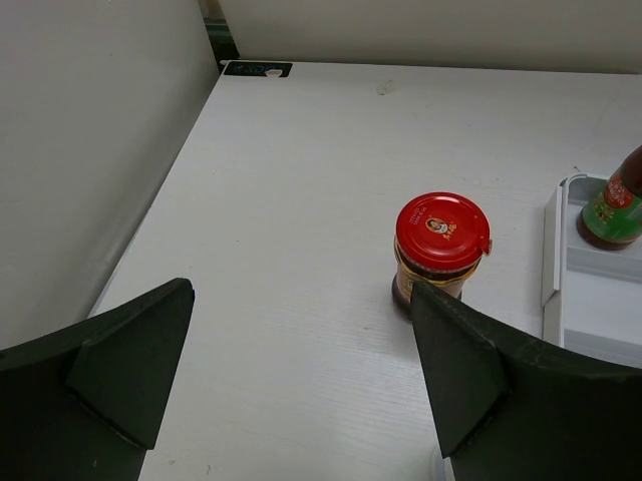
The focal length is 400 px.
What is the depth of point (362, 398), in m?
0.361
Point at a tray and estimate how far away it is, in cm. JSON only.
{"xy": [592, 286], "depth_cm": 37.2}
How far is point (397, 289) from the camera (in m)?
0.372
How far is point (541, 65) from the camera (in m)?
0.553
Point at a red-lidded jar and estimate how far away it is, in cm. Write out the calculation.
Pixel: (442, 239)
Edges: (396, 251), (484, 255)
Size in the image = sqrt((484 - 396)^2 + (255 - 251)^2) = 88 px
Real size: about 6.1 cm
Depth = focal length * real size / size in the image = 400 * 6.1 / 88 = 27.7 cm
